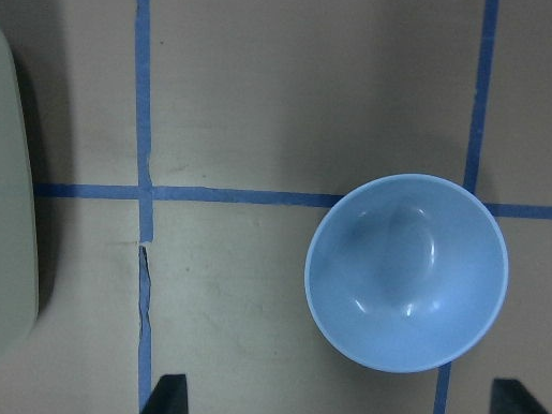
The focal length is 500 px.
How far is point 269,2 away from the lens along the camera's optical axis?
0.351 meters

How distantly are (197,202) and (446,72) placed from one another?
204 millimetres

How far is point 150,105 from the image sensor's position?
36.3cm

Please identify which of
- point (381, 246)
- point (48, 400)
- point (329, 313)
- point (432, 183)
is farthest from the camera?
point (48, 400)

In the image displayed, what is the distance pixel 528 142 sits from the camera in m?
0.369

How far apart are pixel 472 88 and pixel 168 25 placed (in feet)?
0.724

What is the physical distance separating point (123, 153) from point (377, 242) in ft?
0.656

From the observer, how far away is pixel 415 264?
1.235 ft

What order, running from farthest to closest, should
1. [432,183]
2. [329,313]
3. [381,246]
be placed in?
[381,246] > [329,313] > [432,183]

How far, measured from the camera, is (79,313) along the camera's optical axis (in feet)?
1.285

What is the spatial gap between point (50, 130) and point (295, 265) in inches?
8.12

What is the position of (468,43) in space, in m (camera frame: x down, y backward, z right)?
(-0.116, -0.356, 0.137)

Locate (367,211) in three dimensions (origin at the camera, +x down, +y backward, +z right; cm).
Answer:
(0.4, -36.4, 6.7)

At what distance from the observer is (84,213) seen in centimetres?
37.7

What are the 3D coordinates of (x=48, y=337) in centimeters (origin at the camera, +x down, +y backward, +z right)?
(10.4, -39.6, -18.2)

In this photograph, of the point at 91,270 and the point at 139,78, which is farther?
the point at 91,270

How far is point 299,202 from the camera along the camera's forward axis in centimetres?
37.7

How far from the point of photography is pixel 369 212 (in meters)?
0.366

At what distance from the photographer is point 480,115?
366 mm

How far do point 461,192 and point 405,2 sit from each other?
139 millimetres

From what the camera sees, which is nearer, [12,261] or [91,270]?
[12,261]

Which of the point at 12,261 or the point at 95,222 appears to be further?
the point at 95,222
